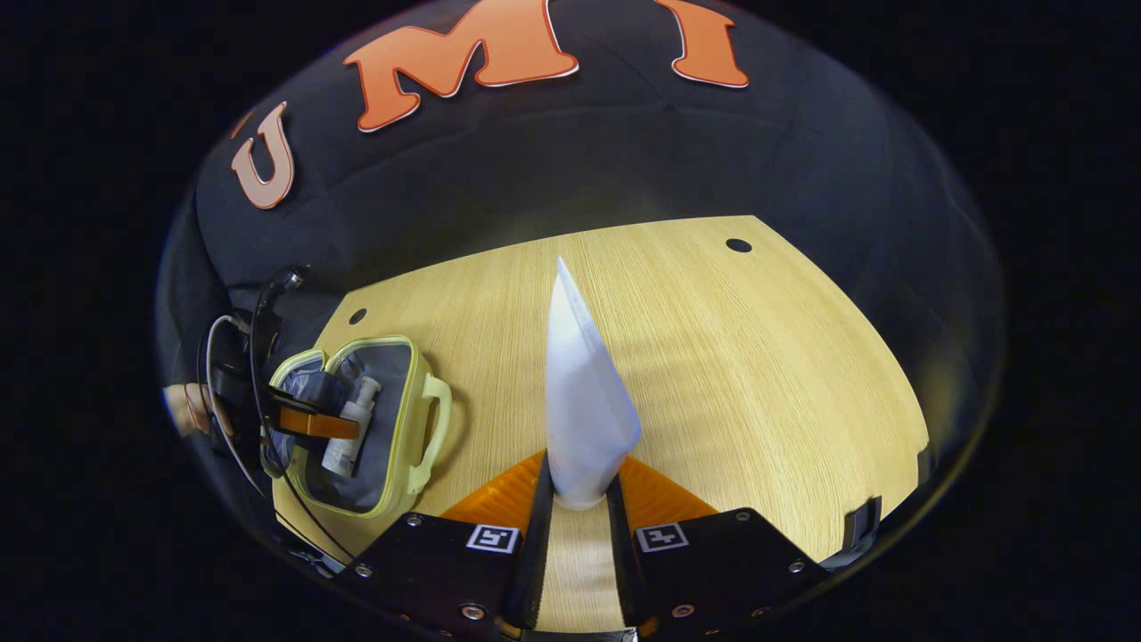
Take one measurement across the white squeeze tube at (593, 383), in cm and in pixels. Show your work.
Real span: about 2.5 cm
Opposite edges: (545, 383), (622, 383)
Span in pixels = 622 - 545 = 77 px
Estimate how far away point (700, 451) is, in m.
0.258
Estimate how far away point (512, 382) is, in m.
0.365
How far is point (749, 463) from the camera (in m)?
0.234
